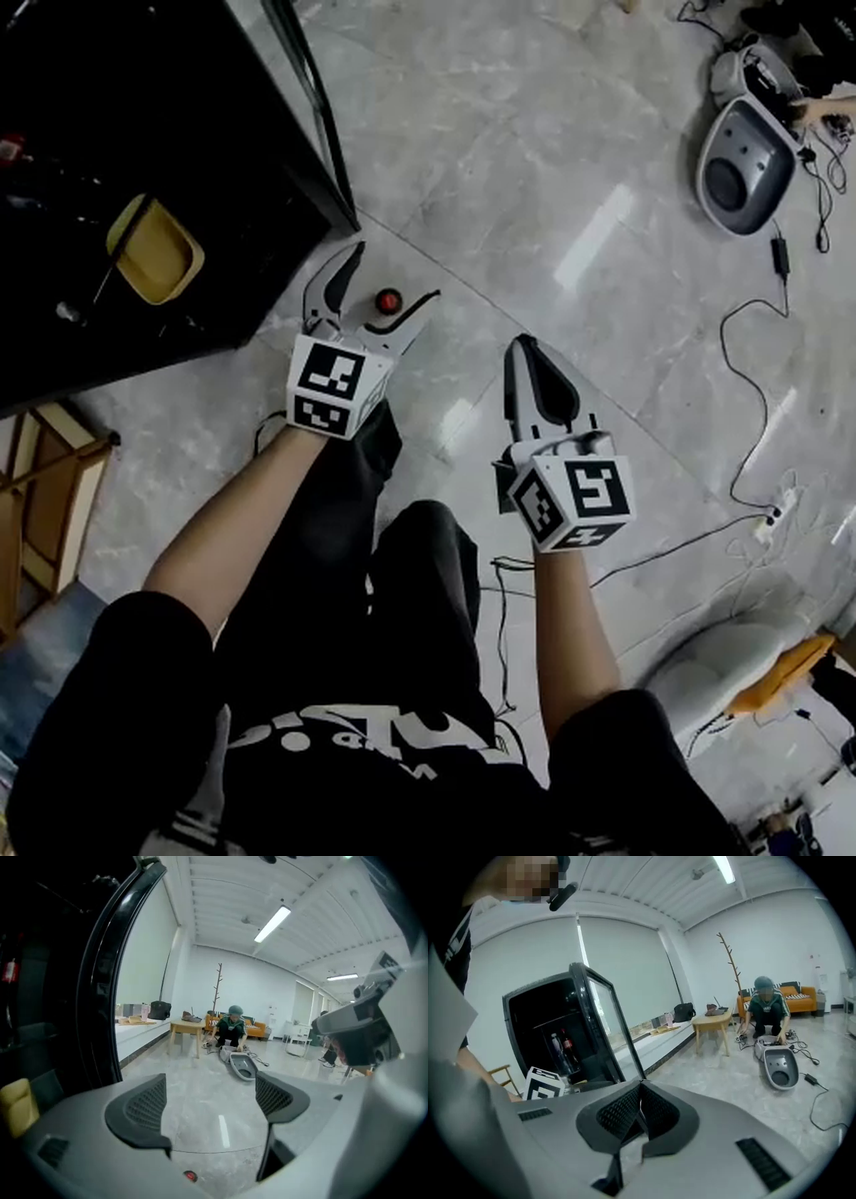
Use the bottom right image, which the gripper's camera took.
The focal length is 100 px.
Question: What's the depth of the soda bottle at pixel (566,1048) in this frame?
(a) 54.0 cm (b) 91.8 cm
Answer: a

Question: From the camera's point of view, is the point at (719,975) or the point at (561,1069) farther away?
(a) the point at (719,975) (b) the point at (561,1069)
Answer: a

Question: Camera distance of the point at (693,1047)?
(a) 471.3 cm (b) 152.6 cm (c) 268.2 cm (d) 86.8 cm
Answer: b

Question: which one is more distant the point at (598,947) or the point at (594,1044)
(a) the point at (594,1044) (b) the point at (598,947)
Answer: b

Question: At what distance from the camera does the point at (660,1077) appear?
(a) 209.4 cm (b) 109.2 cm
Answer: b

